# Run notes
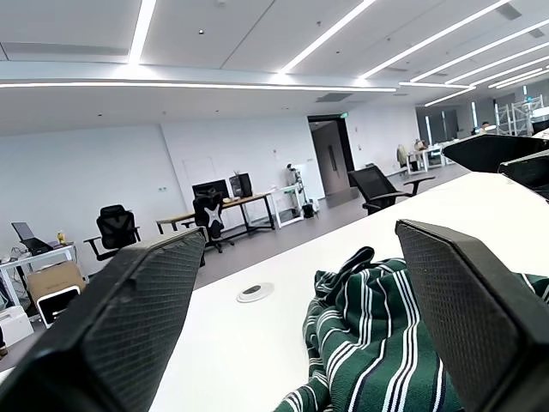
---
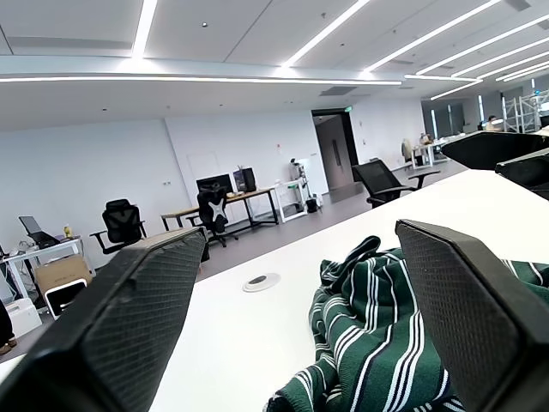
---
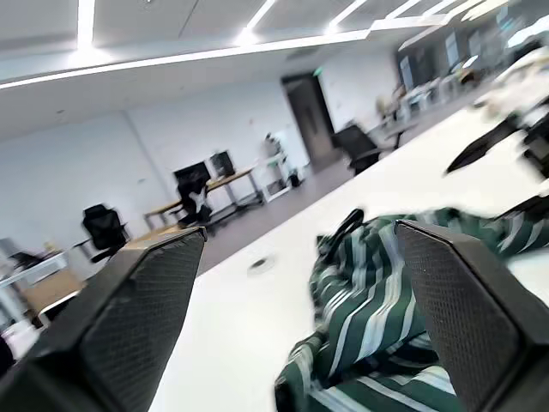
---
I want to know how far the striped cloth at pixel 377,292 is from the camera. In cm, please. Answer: It's 25.1cm away.
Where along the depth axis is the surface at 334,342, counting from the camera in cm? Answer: Roughly 21.6cm.
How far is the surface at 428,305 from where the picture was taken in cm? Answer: About 7.9cm from the camera.
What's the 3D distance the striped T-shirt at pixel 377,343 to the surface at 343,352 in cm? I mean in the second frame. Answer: It's about 2.7cm.
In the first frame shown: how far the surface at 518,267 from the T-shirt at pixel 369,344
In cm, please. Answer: Somewhere around 26.0cm.
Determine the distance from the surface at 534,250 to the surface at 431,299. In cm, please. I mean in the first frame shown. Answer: It comes to 42.6cm.
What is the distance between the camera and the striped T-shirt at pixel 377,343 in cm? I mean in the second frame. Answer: Maybe 20.0cm.
